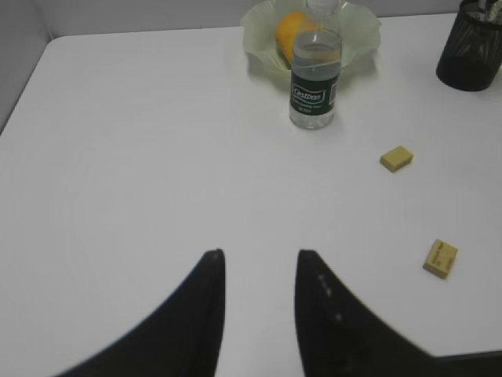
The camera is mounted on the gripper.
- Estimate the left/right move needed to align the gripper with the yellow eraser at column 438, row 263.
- Right 171 mm.
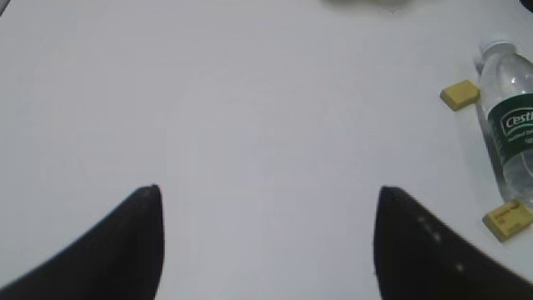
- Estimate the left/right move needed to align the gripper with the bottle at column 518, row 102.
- Right 213 mm.
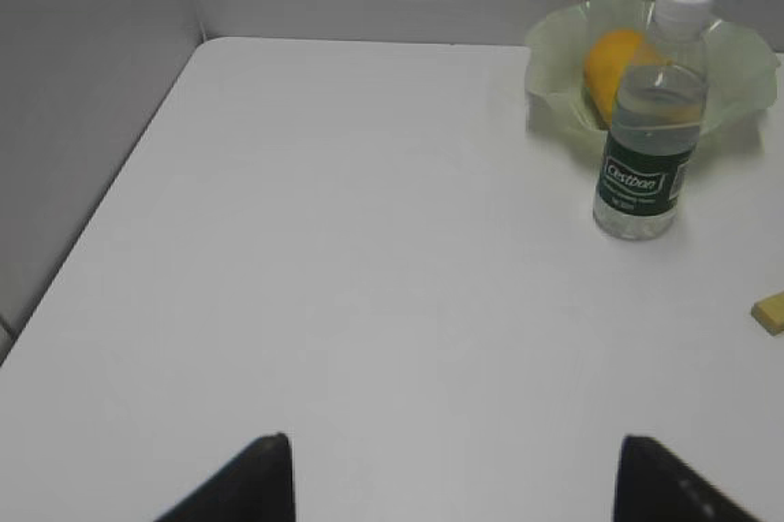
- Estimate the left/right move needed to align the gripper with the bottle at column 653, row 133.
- Right 133 mm.
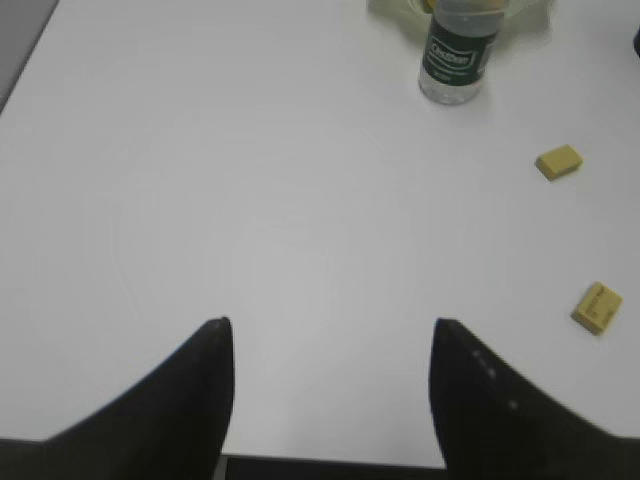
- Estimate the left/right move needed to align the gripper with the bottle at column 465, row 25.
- Right 112 mm.
